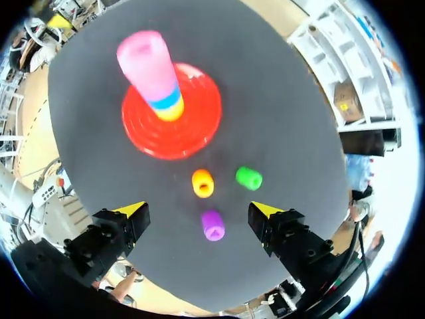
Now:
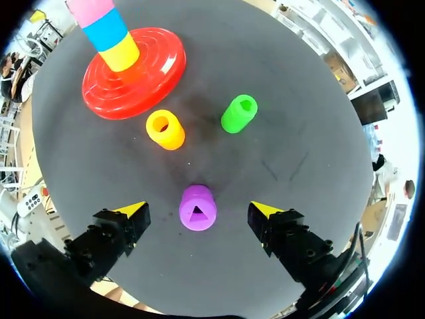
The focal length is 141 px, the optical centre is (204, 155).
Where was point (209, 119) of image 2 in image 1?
[230, 174]
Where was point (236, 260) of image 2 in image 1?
[227, 257]
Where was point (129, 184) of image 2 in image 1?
[167, 207]
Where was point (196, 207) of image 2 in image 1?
[217, 232]
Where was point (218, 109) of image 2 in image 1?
[237, 166]
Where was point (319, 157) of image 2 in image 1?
[297, 202]
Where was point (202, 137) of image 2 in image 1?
[223, 185]
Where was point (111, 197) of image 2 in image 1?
[150, 213]
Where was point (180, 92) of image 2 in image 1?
[213, 148]
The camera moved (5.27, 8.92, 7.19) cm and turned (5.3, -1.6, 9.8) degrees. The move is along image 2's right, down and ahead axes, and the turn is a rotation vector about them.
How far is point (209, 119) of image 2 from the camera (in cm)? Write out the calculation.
Same point in image 1: (230, 174)
Lens distortion: small
With the camera's turn undone = (230, 174) rotated by (-5.3, 1.6, -9.8) degrees = (239, 182)
Parallax in y = 182 - 119 = 63 px
Pixels from centre = 182 - 155 = 27 px
Depth = (focal length * move down - pixels from centre * move ahead) / parallax = (141 * 8.92 - 27 * 7.19) / 63 = (1257.72 - 194.13) / 63 = 1063.59 / 63 = 16.9 cm
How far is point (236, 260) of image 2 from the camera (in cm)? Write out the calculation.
Same point in image 1: (227, 257)
Lens distortion: too large to triangulate
Estimated depth: about 15.7 cm
